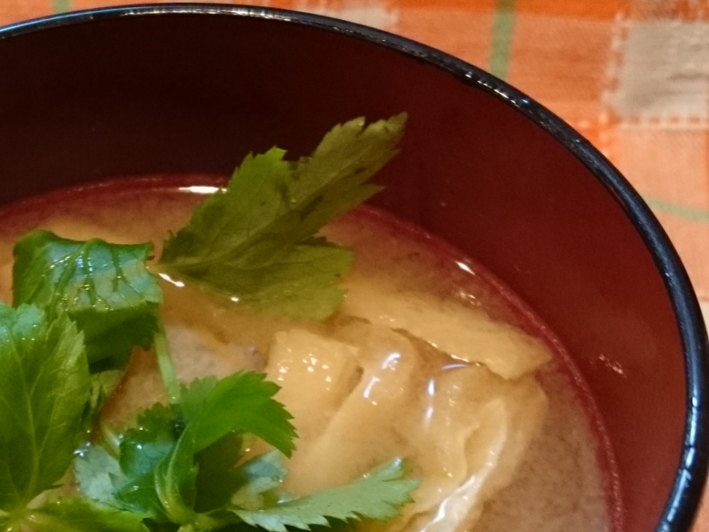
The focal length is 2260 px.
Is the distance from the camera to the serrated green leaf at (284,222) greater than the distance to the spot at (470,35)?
No
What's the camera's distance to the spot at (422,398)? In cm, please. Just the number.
25.0
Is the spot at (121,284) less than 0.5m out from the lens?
Yes
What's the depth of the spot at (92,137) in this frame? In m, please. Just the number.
0.277
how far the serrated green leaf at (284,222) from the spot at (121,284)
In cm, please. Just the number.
2.1
